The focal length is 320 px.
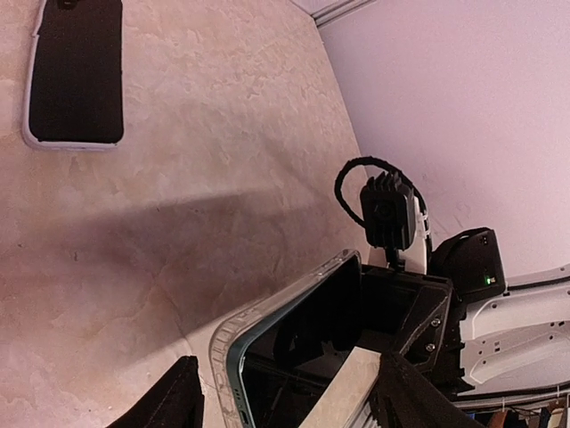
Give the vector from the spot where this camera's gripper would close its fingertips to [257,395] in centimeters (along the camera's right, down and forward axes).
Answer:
(-1.3, 2.7, 2.6)

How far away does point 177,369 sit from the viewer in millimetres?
81

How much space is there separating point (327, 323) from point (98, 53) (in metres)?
0.247

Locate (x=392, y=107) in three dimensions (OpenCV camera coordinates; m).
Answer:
(0.233, -0.234, 0.637)

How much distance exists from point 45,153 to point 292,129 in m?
0.312

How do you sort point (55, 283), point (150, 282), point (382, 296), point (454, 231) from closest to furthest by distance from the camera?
point (55, 283) → point (150, 282) → point (382, 296) → point (454, 231)

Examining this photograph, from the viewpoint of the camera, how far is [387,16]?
0.606 m

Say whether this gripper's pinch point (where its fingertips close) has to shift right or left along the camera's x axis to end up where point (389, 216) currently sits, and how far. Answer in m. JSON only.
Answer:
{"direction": "right", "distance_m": 0.071}

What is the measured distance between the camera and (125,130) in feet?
0.682

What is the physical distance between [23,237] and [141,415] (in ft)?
0.470

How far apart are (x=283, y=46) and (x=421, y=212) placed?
0.370 meters

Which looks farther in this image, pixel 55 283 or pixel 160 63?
pixel 160 63

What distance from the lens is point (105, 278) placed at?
175mm

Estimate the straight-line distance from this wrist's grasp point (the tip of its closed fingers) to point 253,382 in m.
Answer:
0.034

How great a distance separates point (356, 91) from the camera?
67.6 cm

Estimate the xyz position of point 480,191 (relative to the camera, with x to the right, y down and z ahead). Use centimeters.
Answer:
(39.5, -4.7, 55.6)

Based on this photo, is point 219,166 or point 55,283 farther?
point 219,166

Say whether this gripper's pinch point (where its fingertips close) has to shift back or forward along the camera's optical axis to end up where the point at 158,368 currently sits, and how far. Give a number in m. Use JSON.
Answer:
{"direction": "forward", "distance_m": 0.093}

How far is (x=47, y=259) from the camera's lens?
0.146m

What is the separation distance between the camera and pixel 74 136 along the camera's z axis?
163 millimetres

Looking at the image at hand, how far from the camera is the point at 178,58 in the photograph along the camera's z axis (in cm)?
26.6

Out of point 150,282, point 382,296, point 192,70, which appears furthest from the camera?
point 192,70

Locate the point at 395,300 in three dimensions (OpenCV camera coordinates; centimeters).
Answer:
(8.6, 6.7, 23.0)

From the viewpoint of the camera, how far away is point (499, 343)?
1.170 feet

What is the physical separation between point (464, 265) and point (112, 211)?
0.999ft

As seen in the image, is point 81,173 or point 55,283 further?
point 81,173

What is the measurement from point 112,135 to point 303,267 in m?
0.247
